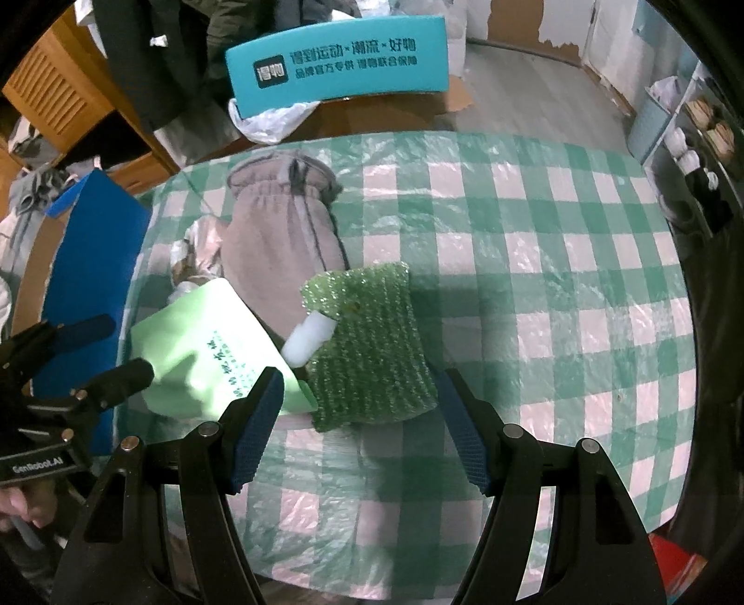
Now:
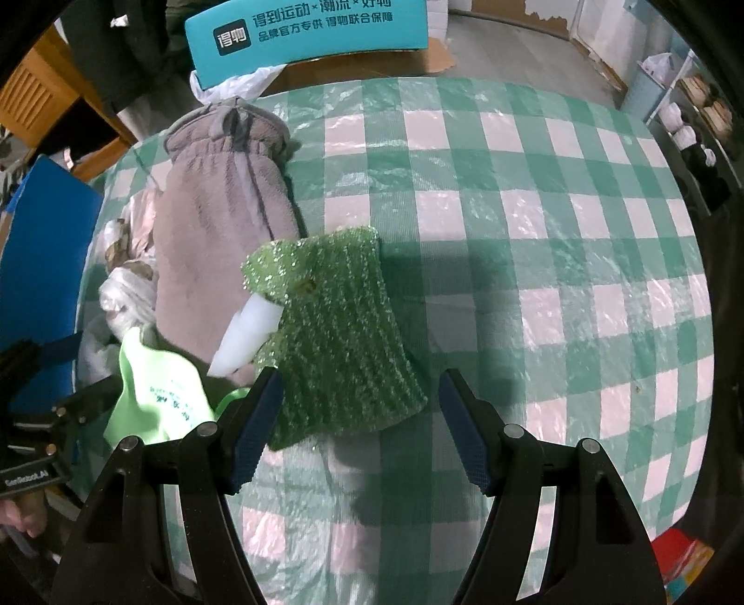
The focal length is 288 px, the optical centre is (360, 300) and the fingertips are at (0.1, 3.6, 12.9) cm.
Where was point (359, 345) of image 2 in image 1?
[390, 353]
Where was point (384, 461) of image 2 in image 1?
[406, 446]
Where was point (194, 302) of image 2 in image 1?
[260, 314]
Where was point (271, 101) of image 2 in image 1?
[316, 146]
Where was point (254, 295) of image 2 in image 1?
[313, 312]
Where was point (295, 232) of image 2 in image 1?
[342, 264]
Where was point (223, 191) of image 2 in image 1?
[285, 228]
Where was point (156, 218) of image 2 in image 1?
[222, 243]
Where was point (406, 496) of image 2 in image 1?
[423, 477]
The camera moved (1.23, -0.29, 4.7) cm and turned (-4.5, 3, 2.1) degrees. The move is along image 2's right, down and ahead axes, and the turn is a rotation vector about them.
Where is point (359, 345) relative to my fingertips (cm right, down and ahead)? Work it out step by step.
Match in image 1: (390, 353)
Lens distortion: too large to triangulate
Depth: about 13.1 cm
Right of the camera = (x - centre x) * depth / focal length = (359 - 360) * 13.1 / 288 = 0.0 cm
Down from the camera = (y - centre y) * depth / focal length = (345 - 300) * 13.1 / 288 = 2.0 cm
From the fingertips = (right, down, depth) - fingertips = (0.0, 2.0, 13.1) - (0.1, 3.6, 12.9) = (-0.1, -1.6, 0.2) cm
Between the fingers? maybe
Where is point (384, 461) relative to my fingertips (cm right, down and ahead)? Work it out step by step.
Match in image 1: (406, 446)
Lens distortion: noticeable, but triangulation still works here
Corrected for the turn = (406, 446) rotated by (4.5, -3, -2.1) degrees = (394, 416)
Disparity in y = 416 - 461 = -45 px
Pixels from centre = 416 - 300 = 116 px
Depth = (focal length * move down - pixels from centre * move ahead) / disparity = (288 * (-0.29) - 116 * 4.7) / (-45) = (-83.52 - 545.2) / (-45) = -628.72 / (-45) = 14.0 cm
Right of the camera: about 1.4 cm
Down from the camera: about 8.8 cm
From the fingertips = (right, down, depth) - fingertips = (1.4, 8.8, 14.0) - (0.1, 3.6, 12.9) = (1.3, 5.2, 1.1) cm
Between the fingers? no
